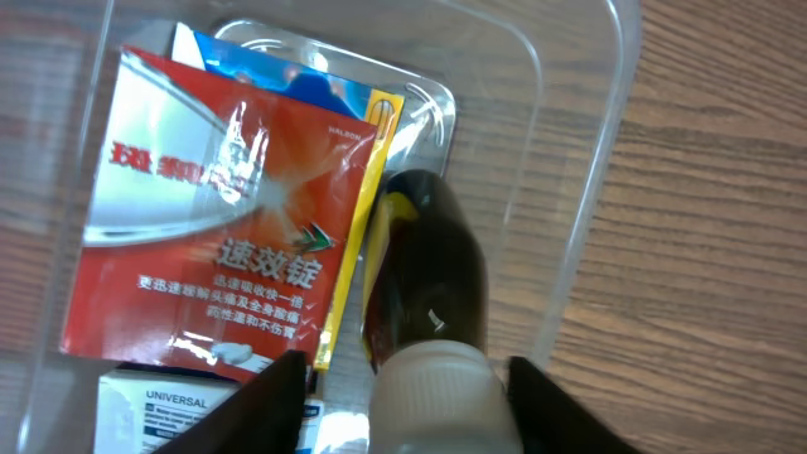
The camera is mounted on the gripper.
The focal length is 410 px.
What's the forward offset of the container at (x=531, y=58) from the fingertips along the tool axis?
14.2 cm

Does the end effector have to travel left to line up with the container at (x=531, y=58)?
Nope

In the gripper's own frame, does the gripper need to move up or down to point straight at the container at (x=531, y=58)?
Up

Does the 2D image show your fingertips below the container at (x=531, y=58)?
Yep

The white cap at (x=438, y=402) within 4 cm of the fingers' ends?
Yep

